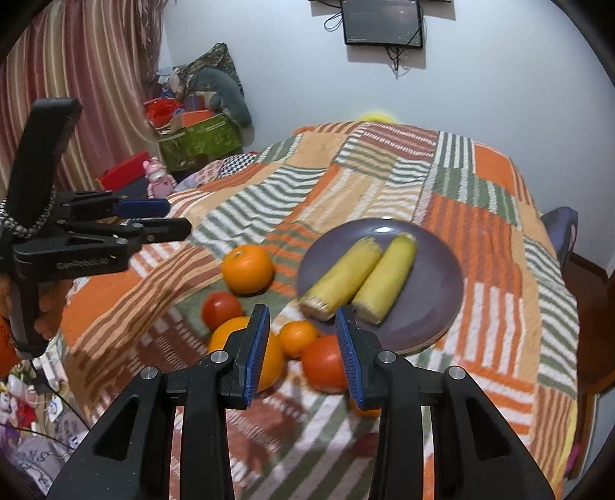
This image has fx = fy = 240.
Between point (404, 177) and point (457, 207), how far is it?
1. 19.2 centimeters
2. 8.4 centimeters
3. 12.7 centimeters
3
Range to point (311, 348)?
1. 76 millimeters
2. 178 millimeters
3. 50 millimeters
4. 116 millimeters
2
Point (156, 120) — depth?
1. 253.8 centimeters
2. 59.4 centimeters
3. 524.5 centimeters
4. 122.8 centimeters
4
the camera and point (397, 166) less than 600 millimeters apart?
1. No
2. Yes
2
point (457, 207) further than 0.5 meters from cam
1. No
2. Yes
1
